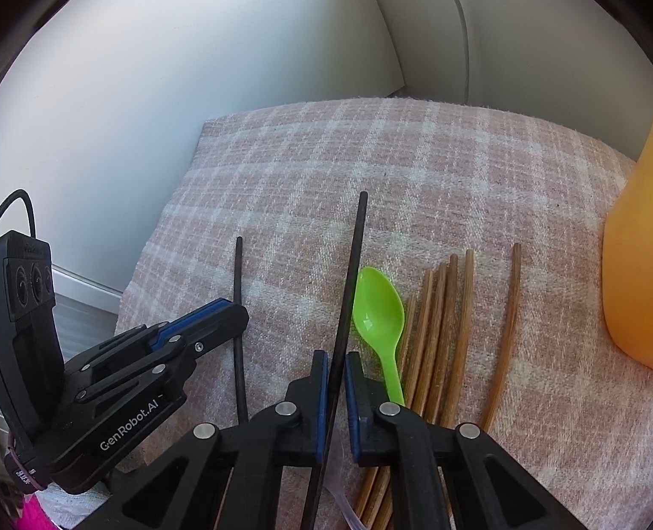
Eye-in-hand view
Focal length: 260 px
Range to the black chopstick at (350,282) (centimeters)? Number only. 13.1
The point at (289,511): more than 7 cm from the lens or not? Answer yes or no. Yes
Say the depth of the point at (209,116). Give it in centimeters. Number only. 27.2
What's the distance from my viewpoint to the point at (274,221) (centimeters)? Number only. 17.7
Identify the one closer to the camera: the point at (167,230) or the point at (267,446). point at (267,446)
